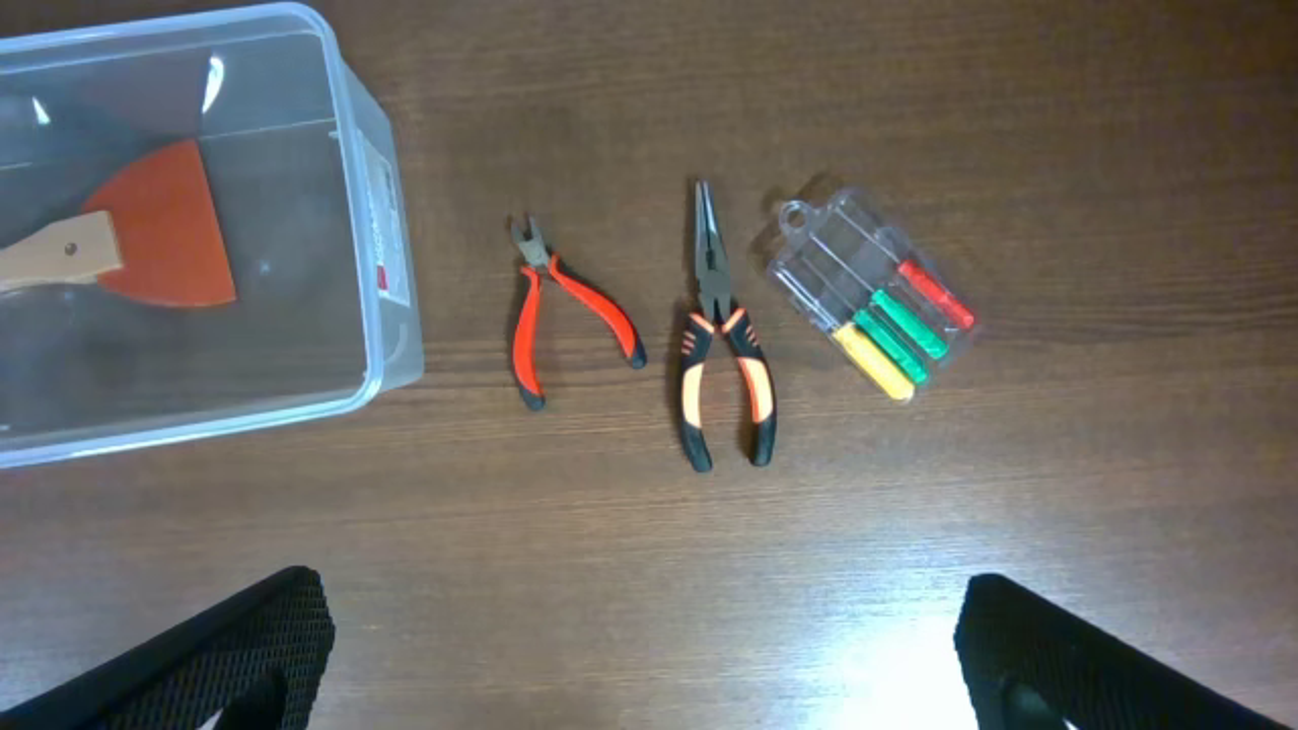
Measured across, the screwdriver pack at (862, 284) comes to 3 inches.
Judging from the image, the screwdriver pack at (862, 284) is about 5 inches long.
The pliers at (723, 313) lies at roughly 15 inches from the camera.
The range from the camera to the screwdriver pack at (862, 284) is 15 inches.
